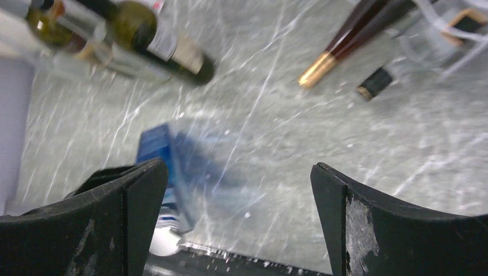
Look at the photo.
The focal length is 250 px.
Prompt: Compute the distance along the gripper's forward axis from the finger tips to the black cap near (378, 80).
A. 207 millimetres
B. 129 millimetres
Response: A. 207 millimetres

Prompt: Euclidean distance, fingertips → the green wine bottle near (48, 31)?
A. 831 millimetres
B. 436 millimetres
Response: B. 436 millimetres

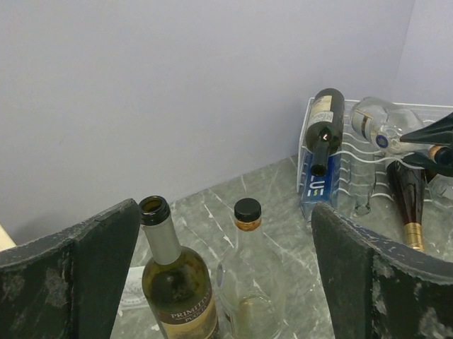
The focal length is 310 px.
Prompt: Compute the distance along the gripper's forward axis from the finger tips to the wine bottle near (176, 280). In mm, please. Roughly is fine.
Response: 30 millimetres

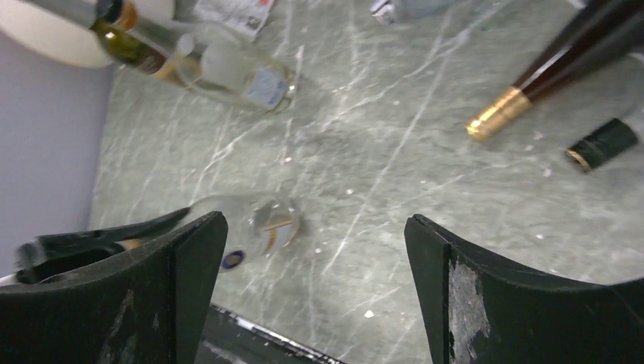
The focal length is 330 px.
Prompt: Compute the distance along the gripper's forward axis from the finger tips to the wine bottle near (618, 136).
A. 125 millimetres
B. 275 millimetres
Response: A. 125 millimetres

